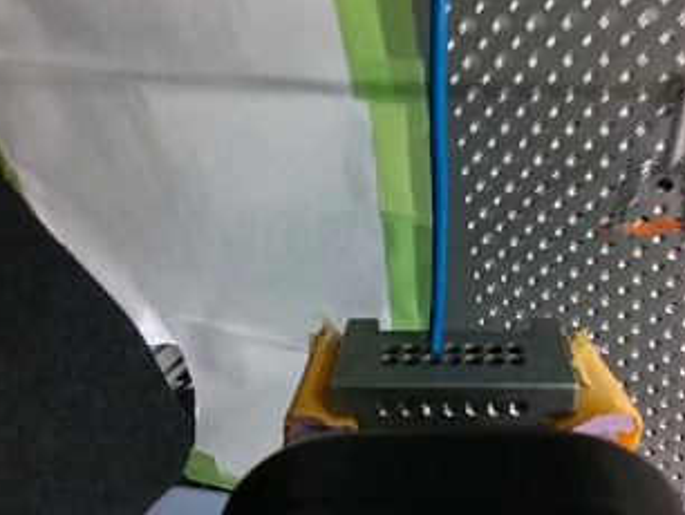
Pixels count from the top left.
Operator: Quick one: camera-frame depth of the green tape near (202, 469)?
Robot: approx. 76.2 centimeters
